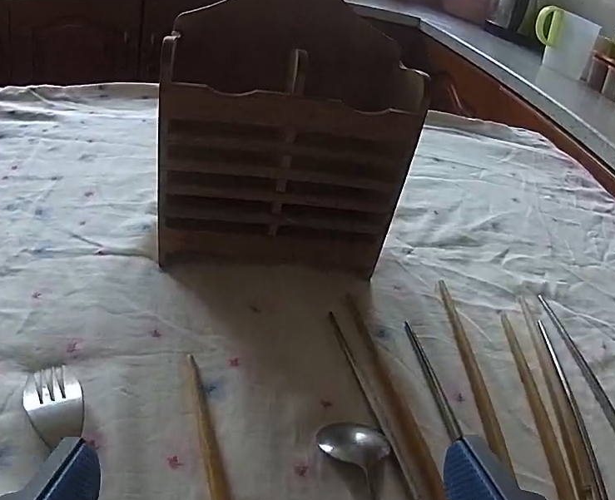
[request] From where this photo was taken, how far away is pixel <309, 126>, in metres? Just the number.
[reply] 0.274
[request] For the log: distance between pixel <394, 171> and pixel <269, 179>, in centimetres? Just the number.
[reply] 7.3
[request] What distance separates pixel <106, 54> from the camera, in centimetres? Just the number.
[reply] 119.0
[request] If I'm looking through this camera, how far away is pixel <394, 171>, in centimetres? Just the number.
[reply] 29.8
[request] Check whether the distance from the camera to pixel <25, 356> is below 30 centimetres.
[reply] Yes.
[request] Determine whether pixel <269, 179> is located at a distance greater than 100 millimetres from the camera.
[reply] Yes.
